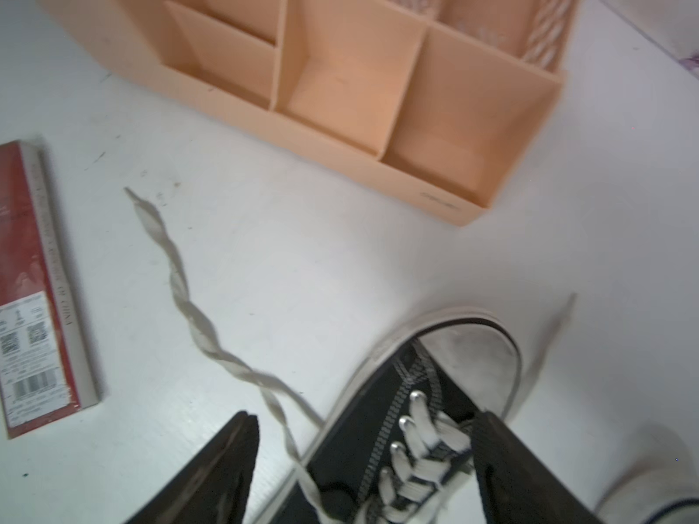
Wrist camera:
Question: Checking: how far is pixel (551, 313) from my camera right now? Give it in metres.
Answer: 0.235 metres.

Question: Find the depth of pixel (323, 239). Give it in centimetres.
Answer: 23.6 centimetres.

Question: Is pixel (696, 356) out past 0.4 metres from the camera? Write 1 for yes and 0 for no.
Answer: 0

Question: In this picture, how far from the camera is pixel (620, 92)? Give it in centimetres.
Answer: 27.0 centimetres.

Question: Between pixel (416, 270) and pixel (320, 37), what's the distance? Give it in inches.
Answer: 6.6 inches.

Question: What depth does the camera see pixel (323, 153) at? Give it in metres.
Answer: 0.216 metres.

